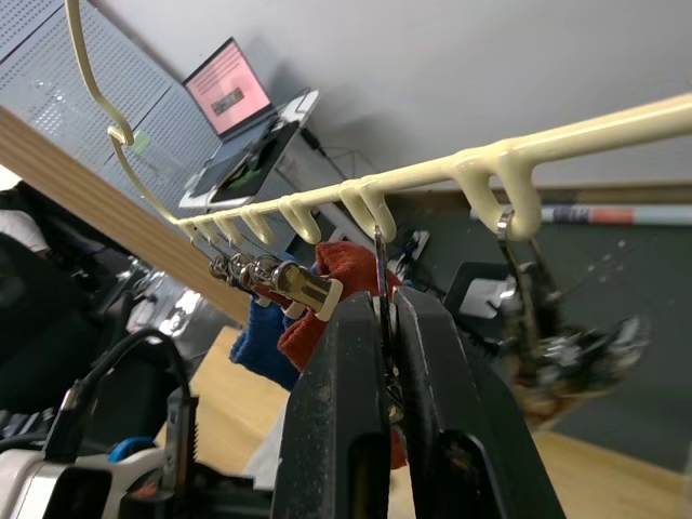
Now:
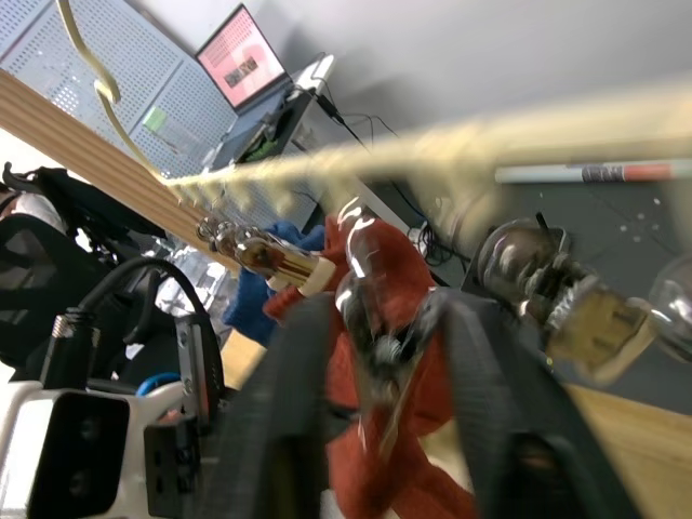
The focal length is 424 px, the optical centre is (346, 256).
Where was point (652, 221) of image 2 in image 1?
[617, 262]
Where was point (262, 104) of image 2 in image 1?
[246, 133]
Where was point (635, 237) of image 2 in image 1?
[601, 277]
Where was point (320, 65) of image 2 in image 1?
[305, 99]
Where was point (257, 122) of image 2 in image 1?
[241, 150]
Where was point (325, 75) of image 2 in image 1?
[310, 109]
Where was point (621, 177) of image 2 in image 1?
[587, 220]
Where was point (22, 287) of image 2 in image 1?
out of view
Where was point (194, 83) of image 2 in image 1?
[180, 109]
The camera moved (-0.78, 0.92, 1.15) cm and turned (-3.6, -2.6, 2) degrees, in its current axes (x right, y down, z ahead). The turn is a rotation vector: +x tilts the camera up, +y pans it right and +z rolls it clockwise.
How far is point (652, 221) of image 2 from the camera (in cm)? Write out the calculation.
In image 1: (617, 262)
Lens distortion: small
With the camera's turn undone = (617, 262) rotated by (3.6, 2.6, -2) degrees = (645, 225)
Parallax in x = 645 - 652 = -7 px, too small to triangulate
Depth ≈ 100.5 cm
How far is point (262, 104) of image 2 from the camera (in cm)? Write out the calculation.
In image 1: (246, 133)
Lens distortion: small
With the camera's turn undone = (246, 133) rotated by (3.6, 2.6, -2) degrees = (260, 108)
Parallax in y = 108 - 104 = 4 px, too small to triangulate
Depth ≈ 133.7 cm
